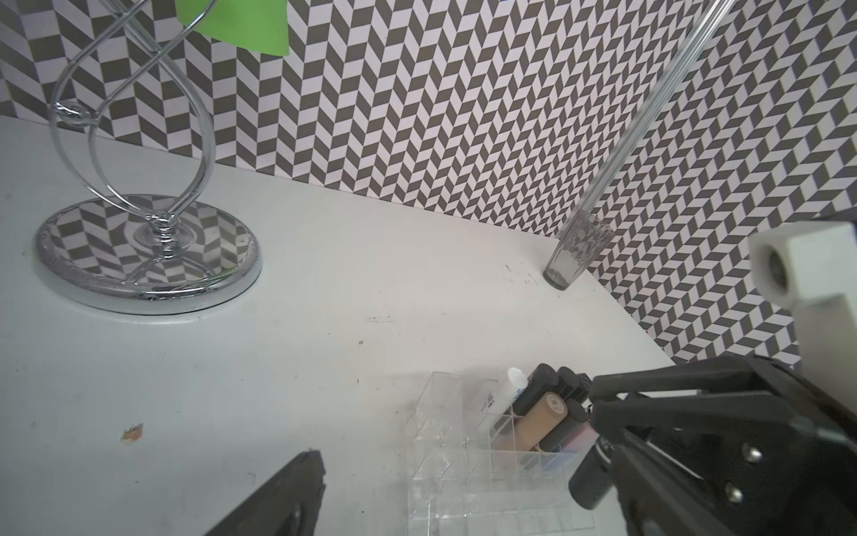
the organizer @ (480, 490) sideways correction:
2 cm to the right.
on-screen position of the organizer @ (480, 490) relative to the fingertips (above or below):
Below.
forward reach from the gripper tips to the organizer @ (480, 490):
10 cm.
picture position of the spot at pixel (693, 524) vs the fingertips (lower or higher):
Lower.
